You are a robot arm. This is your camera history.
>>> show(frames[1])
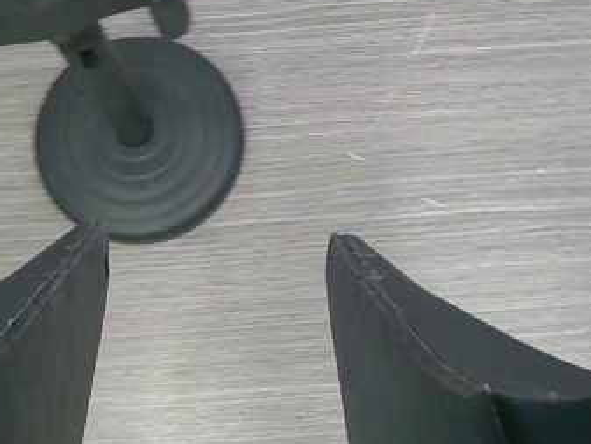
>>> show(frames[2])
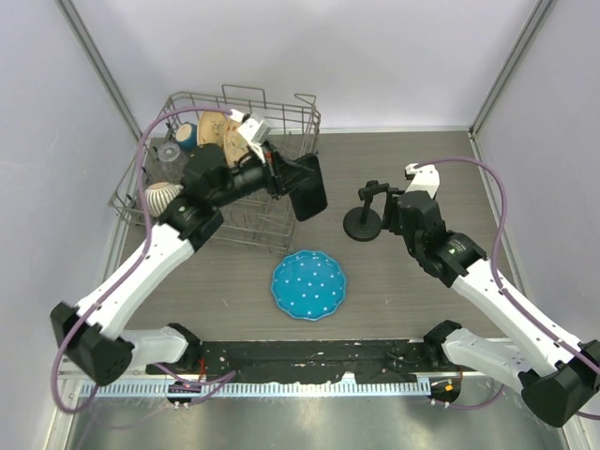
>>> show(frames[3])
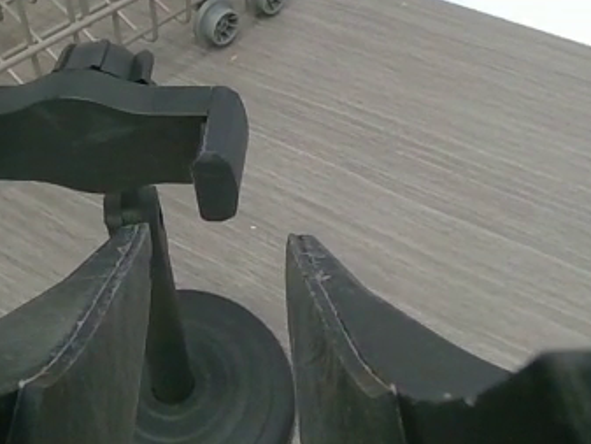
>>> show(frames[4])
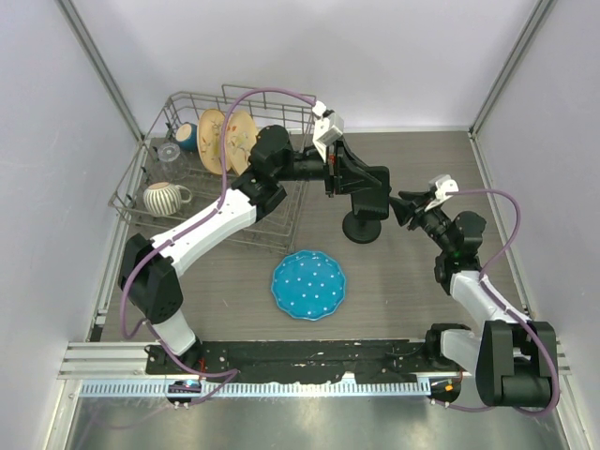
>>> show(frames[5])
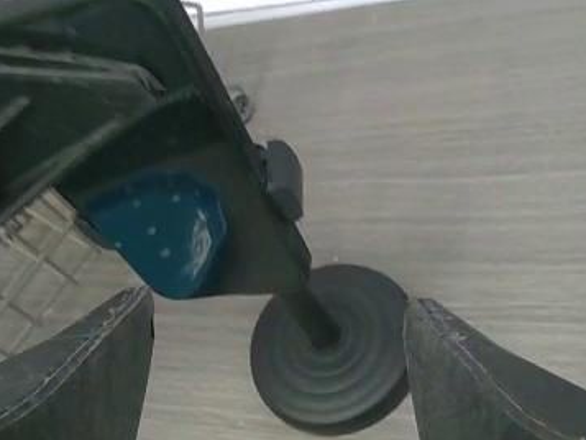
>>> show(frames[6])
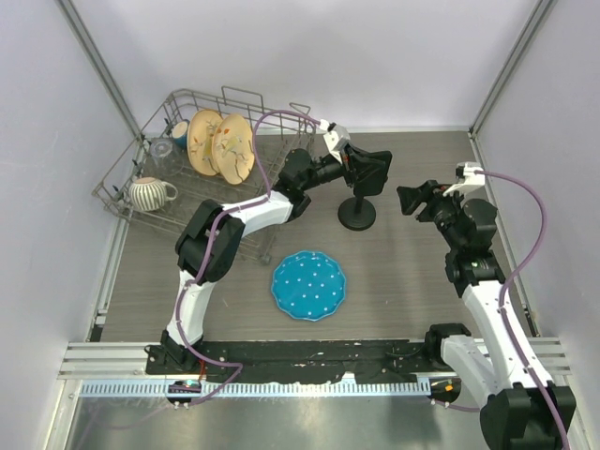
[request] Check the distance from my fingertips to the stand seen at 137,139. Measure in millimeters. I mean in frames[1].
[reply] About 203 mm straight-line.
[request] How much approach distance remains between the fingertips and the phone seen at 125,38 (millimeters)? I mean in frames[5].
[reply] Estimated 75 mm.
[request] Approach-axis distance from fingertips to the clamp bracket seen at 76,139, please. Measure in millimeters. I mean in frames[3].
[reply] 30 mm along the approach axis.
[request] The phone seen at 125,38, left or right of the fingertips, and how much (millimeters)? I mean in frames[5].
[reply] Around 43 mm left.
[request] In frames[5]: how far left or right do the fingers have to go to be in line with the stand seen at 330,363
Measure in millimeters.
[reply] Probably 28 mm right.
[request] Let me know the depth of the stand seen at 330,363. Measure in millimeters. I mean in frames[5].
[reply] Its depth is about 389 mm.
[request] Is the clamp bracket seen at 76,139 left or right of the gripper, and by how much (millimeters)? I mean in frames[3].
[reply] About 34 mm left, I think.
